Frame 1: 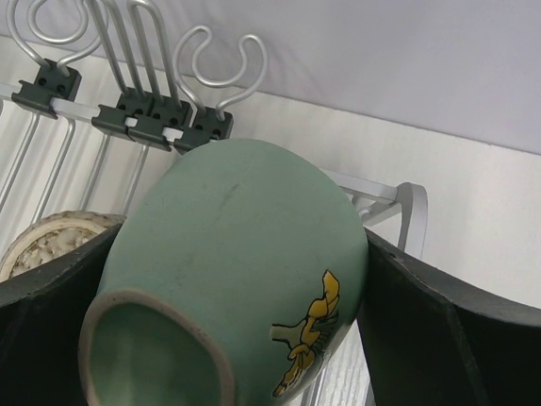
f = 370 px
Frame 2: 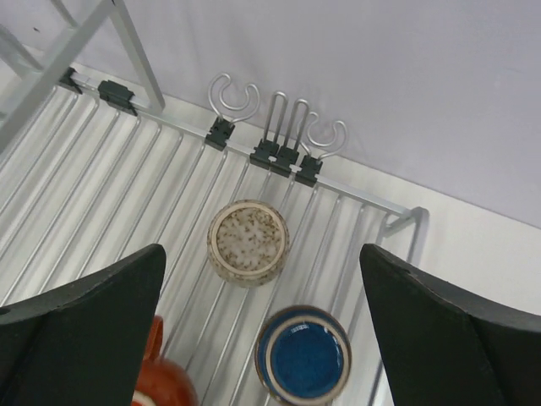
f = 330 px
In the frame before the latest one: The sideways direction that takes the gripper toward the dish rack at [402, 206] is right.
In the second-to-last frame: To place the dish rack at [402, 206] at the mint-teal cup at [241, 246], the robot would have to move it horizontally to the left in the image.
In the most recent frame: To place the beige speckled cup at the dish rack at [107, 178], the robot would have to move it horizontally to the left in the image.
